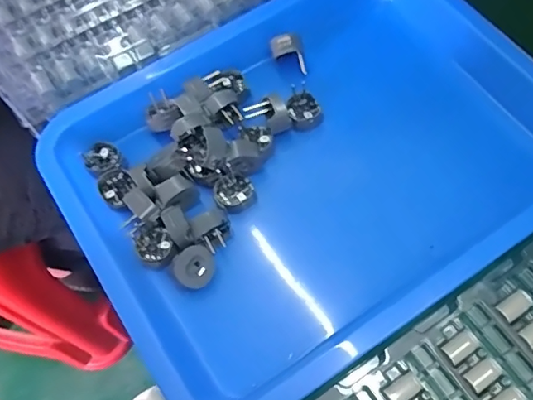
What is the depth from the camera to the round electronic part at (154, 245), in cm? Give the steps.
Edge pixels: (141, 224), (166, 266)
Real size across the line of sight ≈ 3.3 cm
Size in pixels = sqrt((166 - 141)^2 + (266 - 224)^2) = 49 px
Focal length ≈ 500 px
Depth = focal length * real size / size in pixels = 500 * 3.3 / 49 = 33.7 cm
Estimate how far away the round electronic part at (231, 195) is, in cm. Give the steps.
Edge pixels: (212, 193), (255, 193)
Real size across the line of sight ≈ 3.1 cm
Size in pixels = 255 - 212 = 43 px
Depth = focal length * real size / size in pixels = 500 * 3.1 / 43 = 36.0 cm
